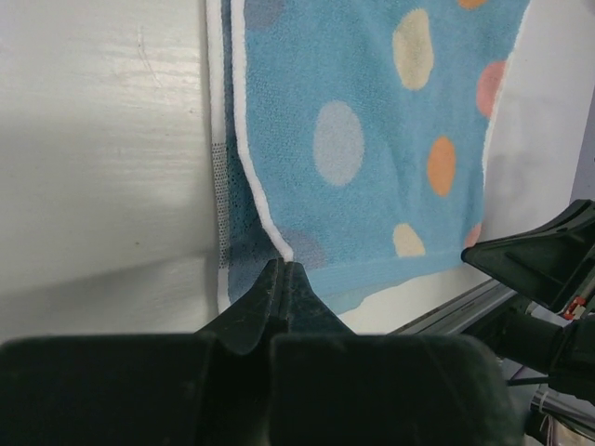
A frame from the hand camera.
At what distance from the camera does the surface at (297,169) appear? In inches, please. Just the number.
7.5

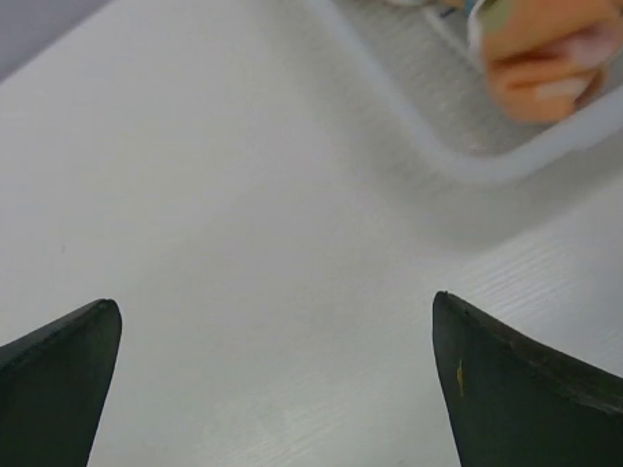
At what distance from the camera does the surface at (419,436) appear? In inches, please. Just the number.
13.3

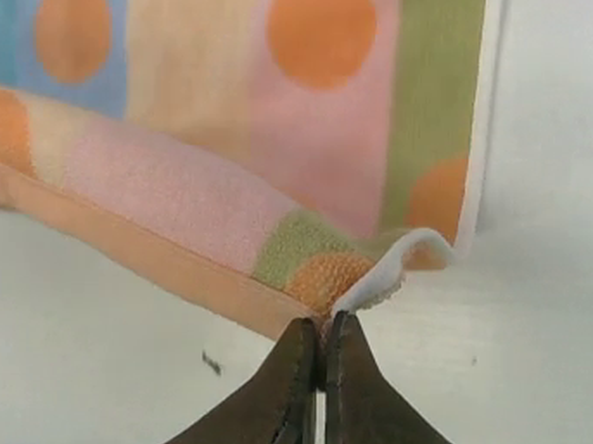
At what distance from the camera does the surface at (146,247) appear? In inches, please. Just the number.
6.7

